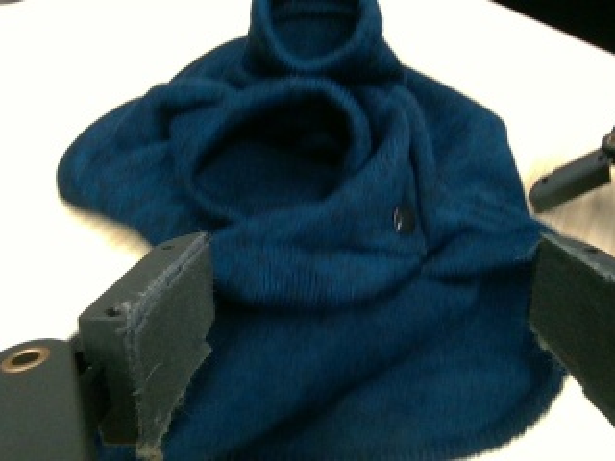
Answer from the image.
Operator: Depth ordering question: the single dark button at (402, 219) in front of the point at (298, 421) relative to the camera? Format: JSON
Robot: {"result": false}
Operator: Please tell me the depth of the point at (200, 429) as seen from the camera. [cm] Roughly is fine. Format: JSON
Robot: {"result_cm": 14}
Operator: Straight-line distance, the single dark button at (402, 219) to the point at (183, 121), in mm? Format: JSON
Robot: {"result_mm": 112}
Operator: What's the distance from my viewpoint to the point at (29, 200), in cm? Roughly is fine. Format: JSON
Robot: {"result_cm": 20}
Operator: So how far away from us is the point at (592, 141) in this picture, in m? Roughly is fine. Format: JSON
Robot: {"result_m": 0.27}
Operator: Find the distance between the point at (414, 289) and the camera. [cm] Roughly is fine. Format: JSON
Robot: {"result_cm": 17}
